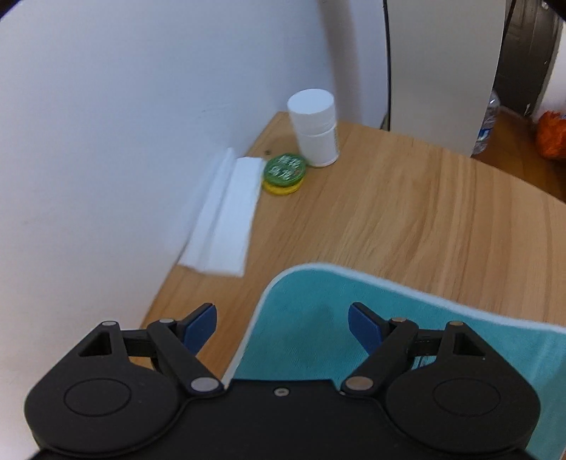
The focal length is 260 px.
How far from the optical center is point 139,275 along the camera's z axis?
7.98 inches

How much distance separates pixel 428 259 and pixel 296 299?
4.43 inches

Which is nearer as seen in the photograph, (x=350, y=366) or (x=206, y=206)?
(x=350, y=366)

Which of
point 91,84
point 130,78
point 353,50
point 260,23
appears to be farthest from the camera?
point 353,50

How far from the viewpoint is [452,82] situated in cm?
28.2

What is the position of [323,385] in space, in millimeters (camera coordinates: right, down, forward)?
(10, 37, 59)

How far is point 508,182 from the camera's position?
0.659 ft

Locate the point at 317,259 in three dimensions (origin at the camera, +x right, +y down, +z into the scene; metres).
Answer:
(0.026, 0.018, 0.216)

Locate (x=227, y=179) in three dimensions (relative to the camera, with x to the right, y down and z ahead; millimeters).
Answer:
(-58, -58, 259)

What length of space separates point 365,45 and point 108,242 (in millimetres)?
599

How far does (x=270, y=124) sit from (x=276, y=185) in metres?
0.106

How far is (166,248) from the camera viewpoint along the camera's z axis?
22.5cm

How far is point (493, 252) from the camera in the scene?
0.179m

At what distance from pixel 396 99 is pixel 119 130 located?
407 mm

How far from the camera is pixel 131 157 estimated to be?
0.553 feet

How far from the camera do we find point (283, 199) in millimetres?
250

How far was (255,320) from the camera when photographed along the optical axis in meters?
0.203

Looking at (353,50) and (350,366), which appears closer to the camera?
(350,366)

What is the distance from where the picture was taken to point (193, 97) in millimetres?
200

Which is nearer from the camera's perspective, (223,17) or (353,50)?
(223,17)

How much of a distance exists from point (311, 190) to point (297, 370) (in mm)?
159

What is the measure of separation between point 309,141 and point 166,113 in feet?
0.411

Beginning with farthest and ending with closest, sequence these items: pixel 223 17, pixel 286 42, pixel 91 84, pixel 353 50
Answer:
pixel 353 50 > pixel 286 42 > pixel 223 17 > pixel 91 84
